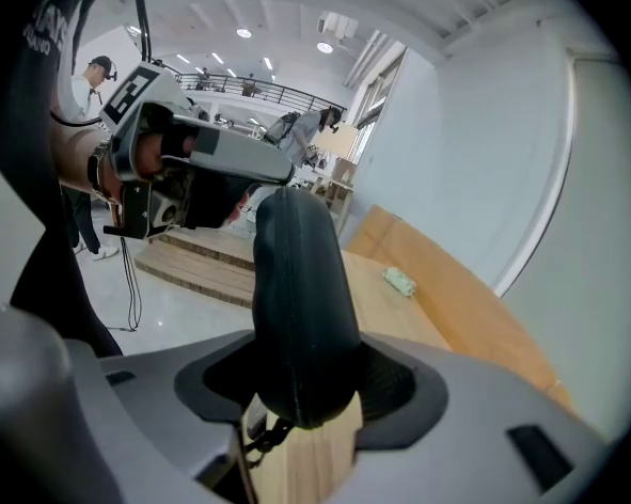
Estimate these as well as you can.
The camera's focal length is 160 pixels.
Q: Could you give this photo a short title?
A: Gripper holding a black object
Q: What's the camera depth reading for the point at x=178, y=286, in m?
A: Maybe 0.970 meters.
Q: Find the difference in distance from the camera, the point at x=206, y=294 versus the spot at x=292, y=340. Give it in m.
A: Around 0.960 meters deeper.
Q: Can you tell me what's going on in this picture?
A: A gripper's wide-angle camera looks out over a rounded black object held between its jaws, with another handheld device beside it and people in a bright, white-walled indoor space behind.
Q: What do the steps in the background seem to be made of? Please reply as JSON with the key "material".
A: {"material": "wood"}
Q: The point at x=242, y=161 and the spot at x=292, y=340: distance, in m?
A: 0.119 meters
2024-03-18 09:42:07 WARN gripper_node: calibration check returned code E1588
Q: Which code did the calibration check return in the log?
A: The calibration check returned code E1588.
Q: How much deeper does the point at x=336, y=198 sit in the image than the point at x=242, y=161, in m?
A: The point at x=336, y=198 sits 2.165 meters further back.
